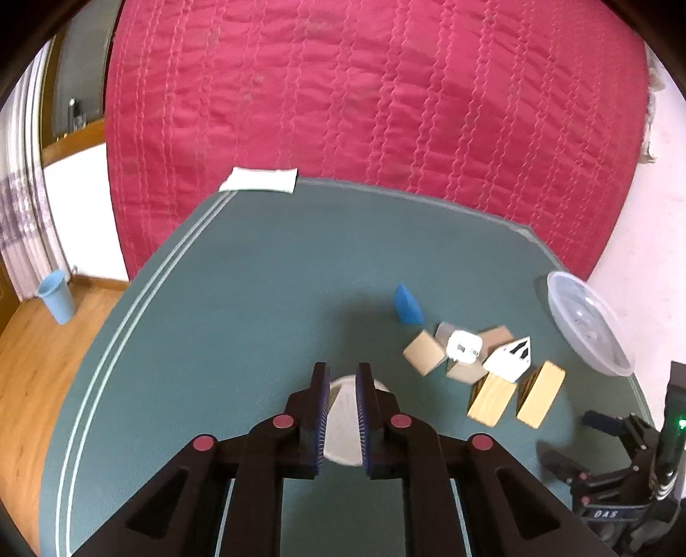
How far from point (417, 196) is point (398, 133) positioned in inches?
5.96

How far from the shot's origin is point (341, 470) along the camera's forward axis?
0.146m

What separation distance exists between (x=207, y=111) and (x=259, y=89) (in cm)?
12.9

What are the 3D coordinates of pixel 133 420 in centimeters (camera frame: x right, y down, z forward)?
(-15.7, 8.9, 13.4)

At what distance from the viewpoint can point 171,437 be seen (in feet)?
0.447

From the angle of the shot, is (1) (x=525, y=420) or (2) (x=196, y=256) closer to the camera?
(1) (x=525, y=420)

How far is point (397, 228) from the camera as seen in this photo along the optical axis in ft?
1.338

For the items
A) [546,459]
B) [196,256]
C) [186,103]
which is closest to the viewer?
[546,459]

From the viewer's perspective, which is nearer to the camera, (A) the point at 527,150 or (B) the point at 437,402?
(B) the point at 437,402

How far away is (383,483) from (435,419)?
0.067 m

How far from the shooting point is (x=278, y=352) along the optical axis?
208 mm

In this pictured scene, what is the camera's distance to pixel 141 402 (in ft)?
0.482

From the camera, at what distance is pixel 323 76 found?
1.293 feet

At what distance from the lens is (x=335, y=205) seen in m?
0.437

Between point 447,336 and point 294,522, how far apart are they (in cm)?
19.4

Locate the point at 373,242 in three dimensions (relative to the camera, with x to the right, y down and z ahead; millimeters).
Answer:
(40, -82, 362)

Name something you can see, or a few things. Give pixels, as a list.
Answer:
- small white dish (343, 424)

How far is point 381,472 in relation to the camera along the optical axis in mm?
62
